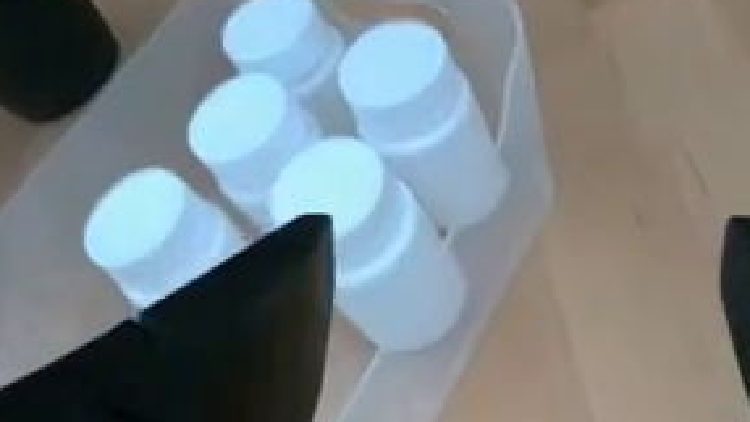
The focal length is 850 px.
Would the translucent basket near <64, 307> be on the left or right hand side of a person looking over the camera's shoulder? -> left
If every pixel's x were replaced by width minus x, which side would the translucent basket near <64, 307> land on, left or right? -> right
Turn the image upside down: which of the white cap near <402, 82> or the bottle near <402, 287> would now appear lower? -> the white cap
